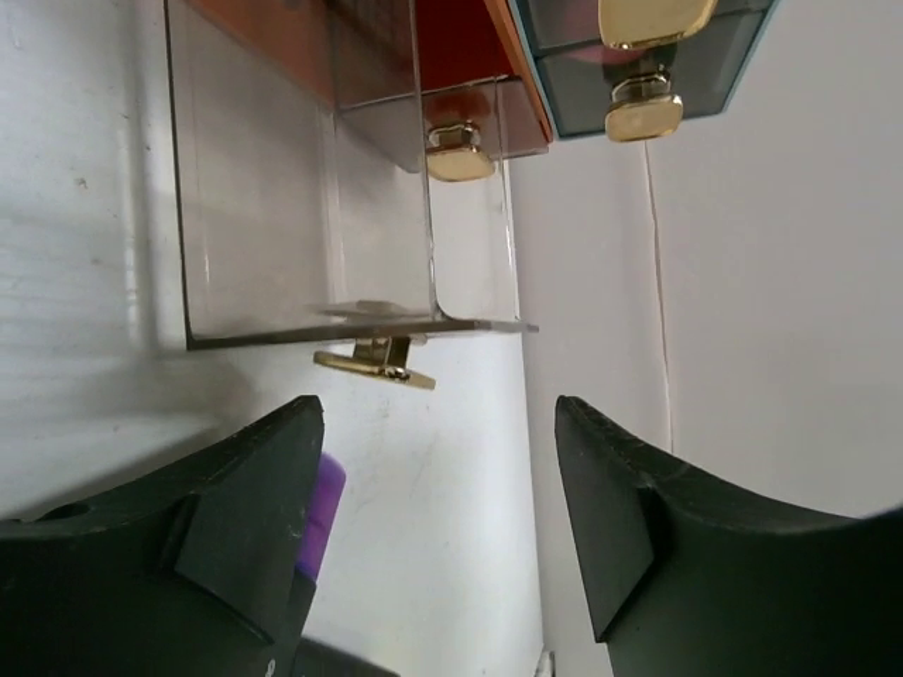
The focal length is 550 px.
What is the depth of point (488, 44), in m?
0.164
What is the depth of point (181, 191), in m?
0.130
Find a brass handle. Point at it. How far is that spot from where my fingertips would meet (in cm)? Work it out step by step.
Where the fingertips would meet: pixel (433, 406), depth ≈ 14.9 cm
Brass handle: pixel (631, 24), depth ≈ 13.5 cm
Ahead = object depth - fingertip depth = 13.5 - 14.9 = -1.4 cm
Right of the fingertips ≈ 4.9 cm
Down from the fingertips ≈ -9.6 cm
Total distance = sqrt(ahead^2 + right^2 + down^2) = sqrt((-1.4)^2 + 4.9^2 + (-9.6)^2) = 10.9 cm
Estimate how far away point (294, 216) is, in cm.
17.7
